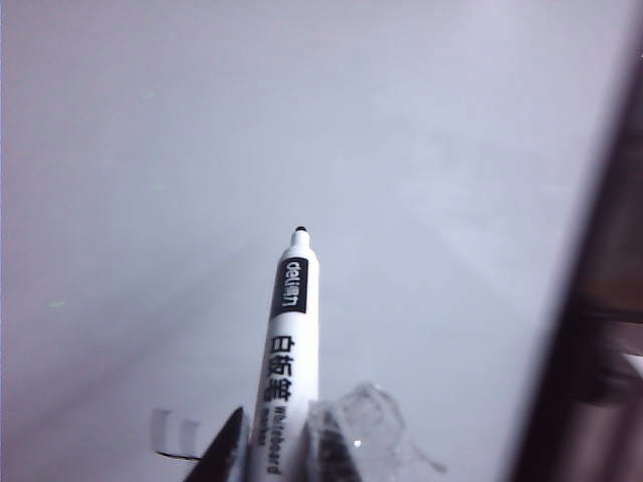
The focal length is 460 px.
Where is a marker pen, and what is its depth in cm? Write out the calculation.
Location: (288, 379)
Edge pixels: (264, 352), (317, 360)
Apparent span = sqrt((317 - 264)^2 + (360 - 352)^2) = 54 px
Real span ≈ 1.4 cm
Depth = focal length * real span / apparent span = 460 * 1.4 / 54 = 11.9 cm
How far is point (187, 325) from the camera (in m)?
0.353
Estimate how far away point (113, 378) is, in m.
0.366
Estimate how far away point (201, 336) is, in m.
0.355
